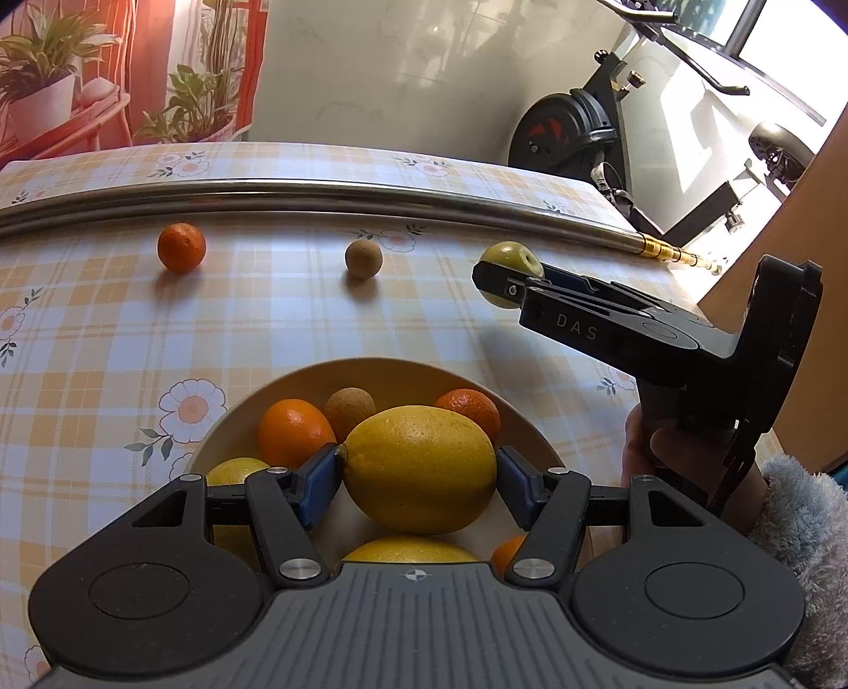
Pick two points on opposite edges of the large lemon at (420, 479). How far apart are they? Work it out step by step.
Physical size ≈ 4.7 cm
Opposite edges: (417, 404), (423, 535)
Size in the image = sqrt((423 - 417)^2 + (535 - 404)^2) = 131 px
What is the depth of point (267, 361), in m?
0.220
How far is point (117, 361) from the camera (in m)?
0.187
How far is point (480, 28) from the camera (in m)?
1.013
